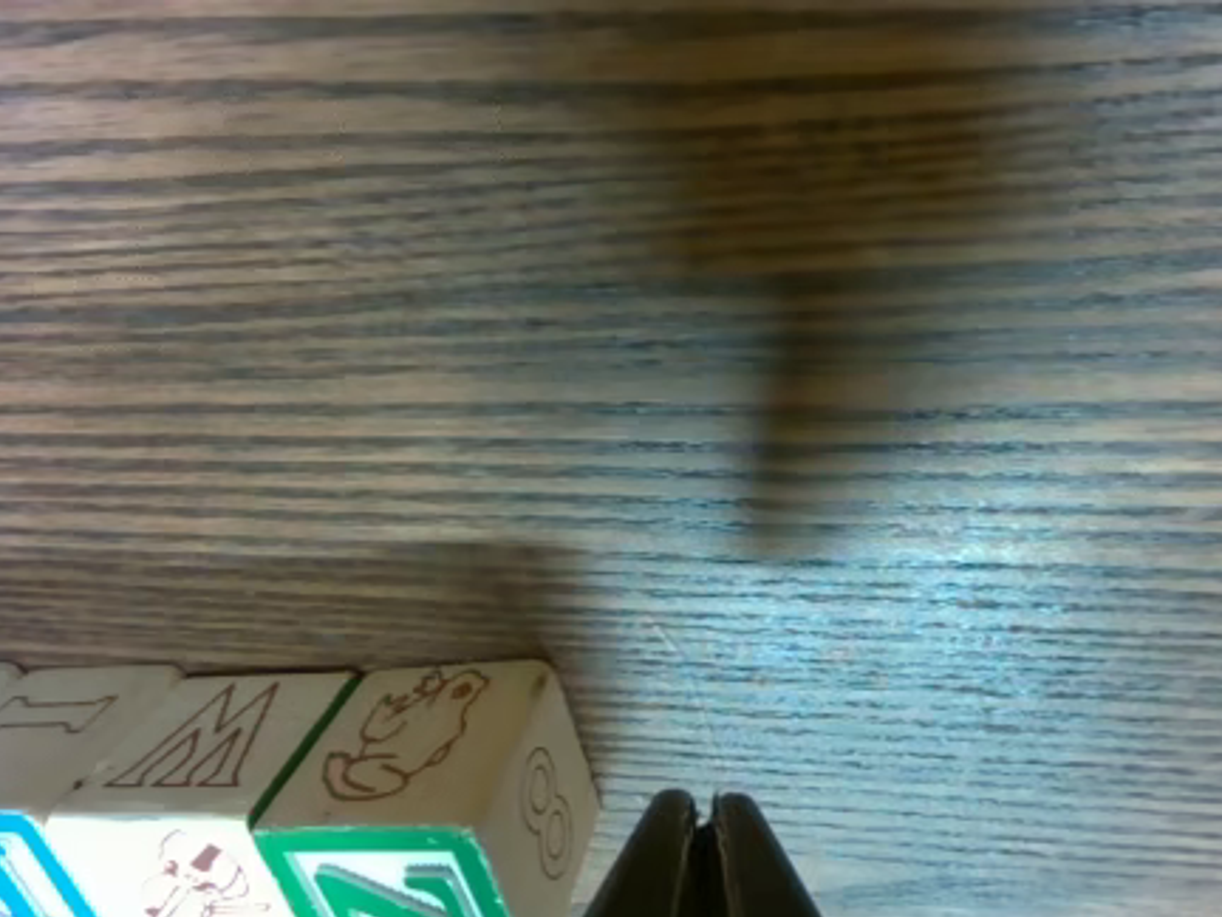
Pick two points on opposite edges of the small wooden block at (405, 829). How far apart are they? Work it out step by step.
Physical span: about 4.4 cm
Opposite edges: (258, 829), (592, 829)
Span in the image = 592 - 258 = 334 px
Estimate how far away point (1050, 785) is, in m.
0.124
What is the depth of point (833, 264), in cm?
9.6
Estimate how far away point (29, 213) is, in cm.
10.8
